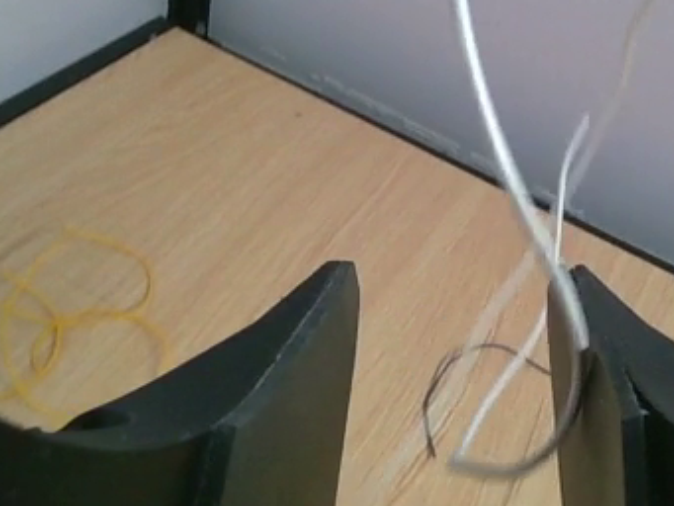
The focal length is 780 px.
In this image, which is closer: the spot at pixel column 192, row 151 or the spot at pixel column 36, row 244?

the spot at pixel column 36, row 244

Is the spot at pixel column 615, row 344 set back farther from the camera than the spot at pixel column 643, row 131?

no

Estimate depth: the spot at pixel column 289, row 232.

55.7 cm

